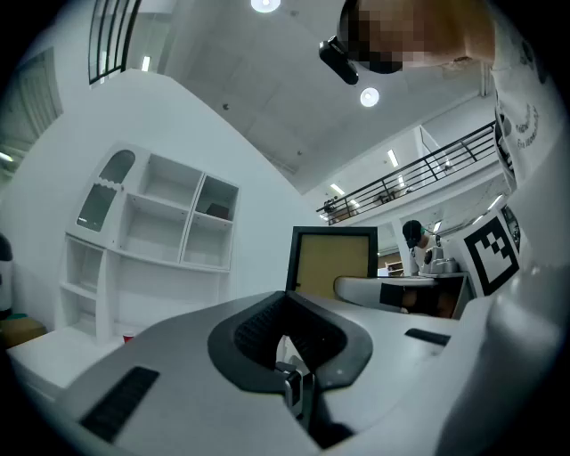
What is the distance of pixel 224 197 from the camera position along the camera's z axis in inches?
46.18

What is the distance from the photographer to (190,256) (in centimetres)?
89.5

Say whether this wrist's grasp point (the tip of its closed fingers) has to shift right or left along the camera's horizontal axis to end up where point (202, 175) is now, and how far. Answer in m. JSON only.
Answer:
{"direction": "left", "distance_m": 0.660}

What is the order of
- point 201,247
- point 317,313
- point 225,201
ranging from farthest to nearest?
1. point 225,201
2. point 201,247
3. point 317,313

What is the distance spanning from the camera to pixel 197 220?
34.73 inches

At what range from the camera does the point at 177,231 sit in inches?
35.44

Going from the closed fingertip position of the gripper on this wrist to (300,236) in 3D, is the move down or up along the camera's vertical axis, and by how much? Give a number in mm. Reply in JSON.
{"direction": "up", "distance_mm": 41}

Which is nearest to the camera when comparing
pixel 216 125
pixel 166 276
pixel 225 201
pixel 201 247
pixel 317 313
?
pixel 317 313

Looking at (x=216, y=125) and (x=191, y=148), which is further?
(x=216, y=125)

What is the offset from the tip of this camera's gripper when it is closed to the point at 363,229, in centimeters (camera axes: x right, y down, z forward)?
(8.9, -5.1, 4.7)

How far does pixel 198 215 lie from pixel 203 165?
0.72 m

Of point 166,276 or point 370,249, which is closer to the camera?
point 370,249

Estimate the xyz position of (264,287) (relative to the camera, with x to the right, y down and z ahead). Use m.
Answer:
(-0.220, 0.603, 1.271)

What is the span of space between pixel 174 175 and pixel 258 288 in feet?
4.12

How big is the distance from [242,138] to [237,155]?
1.430ft

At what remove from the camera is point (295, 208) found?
2.06 meters

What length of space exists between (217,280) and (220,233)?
398mm

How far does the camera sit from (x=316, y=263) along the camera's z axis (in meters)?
0.16

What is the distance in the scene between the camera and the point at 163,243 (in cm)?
80.2

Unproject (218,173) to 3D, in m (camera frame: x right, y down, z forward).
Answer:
(-0.734, -0.581, 1.298)

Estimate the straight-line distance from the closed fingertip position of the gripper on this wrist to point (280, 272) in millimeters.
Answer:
1424

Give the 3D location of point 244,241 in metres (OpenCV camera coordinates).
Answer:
(-0.419, 0.144, 1.285)

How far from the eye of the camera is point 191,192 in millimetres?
1036

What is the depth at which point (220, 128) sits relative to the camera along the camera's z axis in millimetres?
1503

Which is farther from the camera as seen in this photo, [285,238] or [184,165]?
[285,238]

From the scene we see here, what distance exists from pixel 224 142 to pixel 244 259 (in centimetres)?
149.9

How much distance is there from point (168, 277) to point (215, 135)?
5.486 feet
